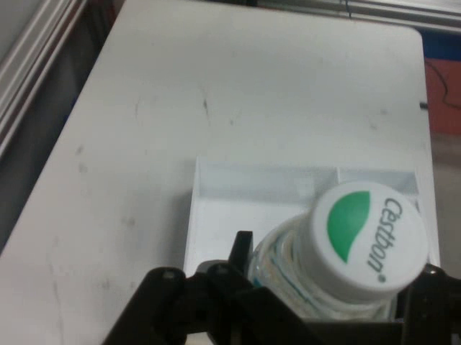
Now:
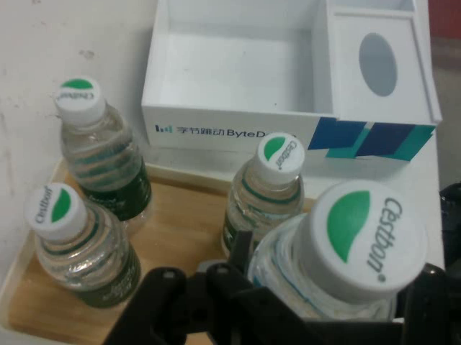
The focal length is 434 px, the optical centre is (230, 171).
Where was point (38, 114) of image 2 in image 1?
[86, 284]
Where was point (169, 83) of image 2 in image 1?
[200, 249]
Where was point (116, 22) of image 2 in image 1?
[154, 188]
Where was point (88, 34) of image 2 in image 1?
[129, 201]
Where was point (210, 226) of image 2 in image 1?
out of view
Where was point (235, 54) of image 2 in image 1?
[258, 219]
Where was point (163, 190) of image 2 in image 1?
out of view
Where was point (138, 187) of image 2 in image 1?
out of view
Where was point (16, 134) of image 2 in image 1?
[67, 304]
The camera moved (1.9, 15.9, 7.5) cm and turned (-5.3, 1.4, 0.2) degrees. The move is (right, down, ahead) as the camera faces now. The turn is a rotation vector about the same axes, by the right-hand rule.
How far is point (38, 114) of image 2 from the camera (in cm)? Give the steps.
In image 1: (86, 284)
Lens distortion: small
Without the rotation = (86, 284) rotated by (5.3, -1.4, -0.2) degrees = (77, 243)
Disparity in y = 243 - 114 = 129 px
Pixels from centre = 243 - 171 = 72 px
Depth = (focal length · move down - pixels from centre · move ahead) / disparity = (434 · 15.9 - 72 · 7.5) / 129 = (6900.6 - 540) / 129 = 6360.6 / 129 = 49.3 cm
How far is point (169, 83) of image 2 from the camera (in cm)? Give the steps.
In image 1: (200, 249)
Lens distortion: small
Without the rotation = (200, 249) rotated by (5.3, -1.4, -0.2) degrees = (190, 208)
Disparity in y = 208 - 83 = 125 px
Pixels from centre = 208 - 171 = 37 px
Depth = (focal length · move down - pixels from centre · move ahead) / disparity = (434 · 15.9 - 37 · 7.5) / 125 = (6900.6 - 277.5) / 125 = 6623.1 / 125 = 53.0 cm
